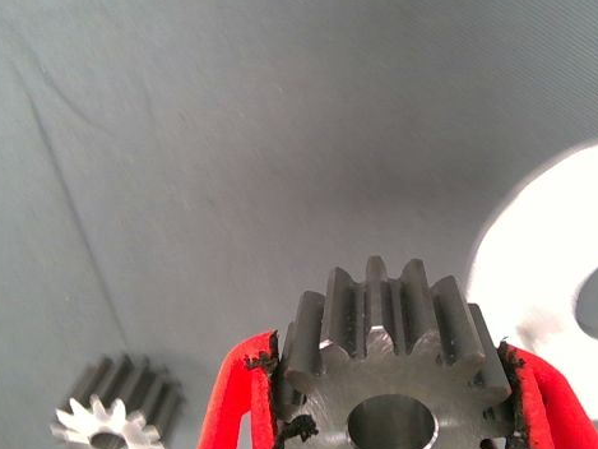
Relative to the camera, the spot at [422, 89] sits at a depth of 181mm.
Between the spot at [392, 420] and the spot at [497, 117], the one more in the foreground is the spot at [392, 420].
From the viewpoint of this photo, the spot at [473, 392] is 77mm away.
